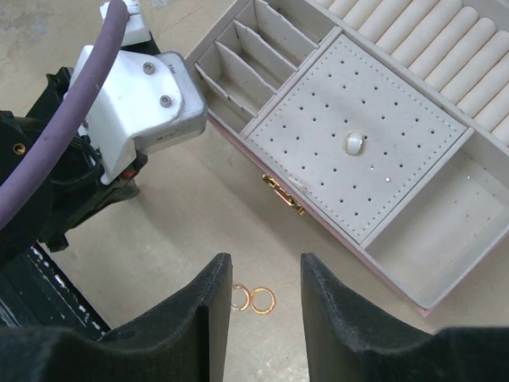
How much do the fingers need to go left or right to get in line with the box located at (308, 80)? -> right 2.7 centimeters
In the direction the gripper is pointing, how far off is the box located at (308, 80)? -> ~15.0 centimeters
